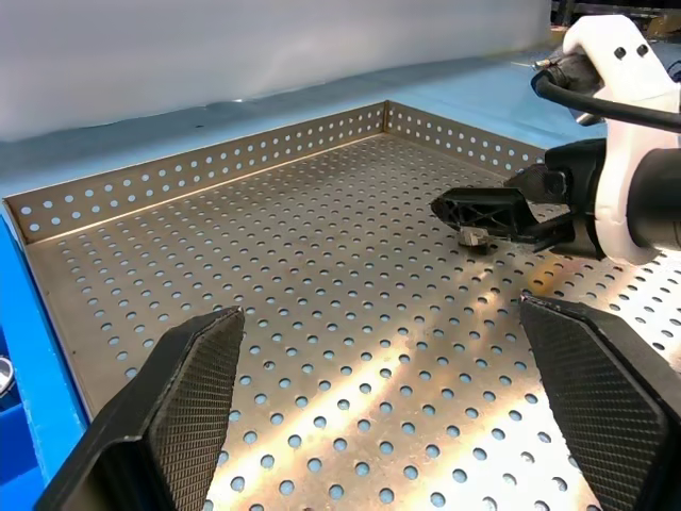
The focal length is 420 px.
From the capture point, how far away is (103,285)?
0.933 feet

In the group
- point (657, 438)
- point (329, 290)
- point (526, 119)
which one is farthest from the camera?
point (526, 119)

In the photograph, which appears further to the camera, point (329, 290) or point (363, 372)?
point (329, 290)

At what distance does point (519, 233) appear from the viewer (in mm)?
268

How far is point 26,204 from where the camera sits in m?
0.320

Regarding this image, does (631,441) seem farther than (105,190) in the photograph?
No

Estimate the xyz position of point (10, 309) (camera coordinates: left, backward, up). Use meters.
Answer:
(0.154, -0.190, -0.023)

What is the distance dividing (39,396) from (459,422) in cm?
17.8

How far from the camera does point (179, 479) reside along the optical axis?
6.7 centimetres

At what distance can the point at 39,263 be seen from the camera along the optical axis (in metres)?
0.305

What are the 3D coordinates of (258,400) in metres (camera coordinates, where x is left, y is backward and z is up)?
(0.044, -0.214, -0.073)

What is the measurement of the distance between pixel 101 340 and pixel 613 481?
25.7 cm

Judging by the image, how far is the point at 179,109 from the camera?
625 mm

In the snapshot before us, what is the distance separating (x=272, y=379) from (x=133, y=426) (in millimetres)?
167

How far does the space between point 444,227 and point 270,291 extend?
153mm

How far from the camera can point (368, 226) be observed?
34.3cm

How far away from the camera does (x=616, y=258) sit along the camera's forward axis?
0.216 meters

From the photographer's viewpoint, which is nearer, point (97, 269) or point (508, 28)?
point (97, 269)

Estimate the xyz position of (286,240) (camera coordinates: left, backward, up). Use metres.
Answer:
(0.044, -0.329, 0.015)

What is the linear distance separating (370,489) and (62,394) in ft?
0.419

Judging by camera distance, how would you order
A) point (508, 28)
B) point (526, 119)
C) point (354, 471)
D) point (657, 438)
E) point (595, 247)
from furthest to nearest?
point (508, 28) → point (526, 119) → point (595, 247) → point (354, 471) → point (657, 438)

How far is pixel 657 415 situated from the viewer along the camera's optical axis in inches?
2.41
